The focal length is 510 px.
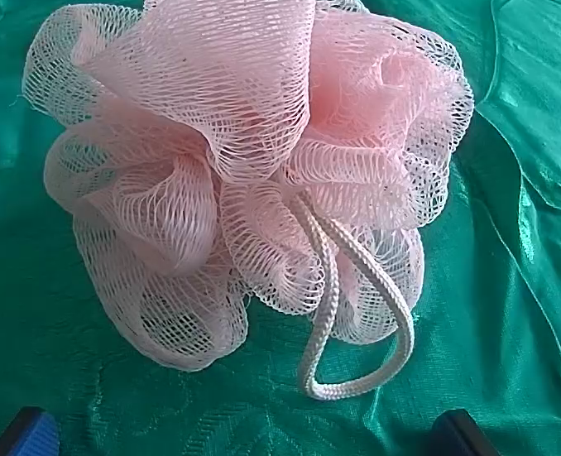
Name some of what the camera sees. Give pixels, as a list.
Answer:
- pink mesh bath pouf (244, 150)

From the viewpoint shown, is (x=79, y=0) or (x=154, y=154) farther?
(x=79, y=0)

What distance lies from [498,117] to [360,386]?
0.479ft

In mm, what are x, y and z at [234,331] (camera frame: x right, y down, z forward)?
(-10, 22, 105)

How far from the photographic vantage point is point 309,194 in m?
0.097

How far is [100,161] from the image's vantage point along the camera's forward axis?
11.5 centimetres

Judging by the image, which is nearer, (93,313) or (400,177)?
(400,177)

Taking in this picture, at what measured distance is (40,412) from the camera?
9.6cm

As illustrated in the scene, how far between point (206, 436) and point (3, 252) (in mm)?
89

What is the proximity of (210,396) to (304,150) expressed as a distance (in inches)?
2.45

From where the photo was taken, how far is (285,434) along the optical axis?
0.111 meters

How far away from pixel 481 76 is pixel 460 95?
139 mm

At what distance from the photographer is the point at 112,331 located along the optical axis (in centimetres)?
12.8

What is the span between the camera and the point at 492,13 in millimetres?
292

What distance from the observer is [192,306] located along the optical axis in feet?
0.336

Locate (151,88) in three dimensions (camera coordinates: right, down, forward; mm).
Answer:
(-24, -27, 93)

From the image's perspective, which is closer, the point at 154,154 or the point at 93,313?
the point at 154,154

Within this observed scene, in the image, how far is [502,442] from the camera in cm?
11.0
